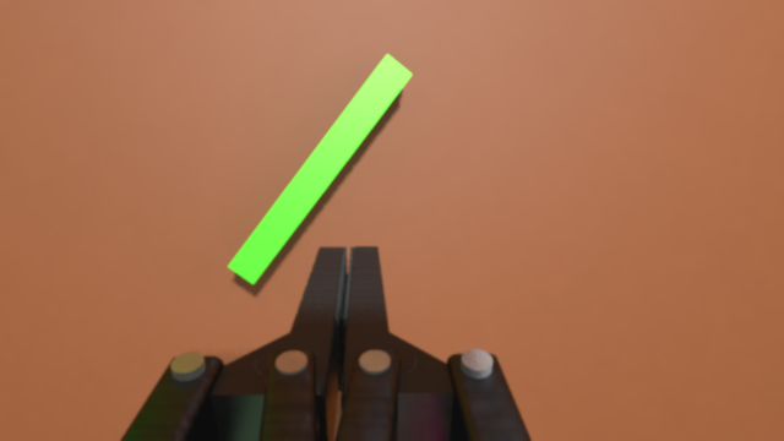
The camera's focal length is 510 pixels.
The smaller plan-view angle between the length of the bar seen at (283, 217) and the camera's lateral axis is 52 deg.
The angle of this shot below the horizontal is 81 deg.
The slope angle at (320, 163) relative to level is 0 deg.
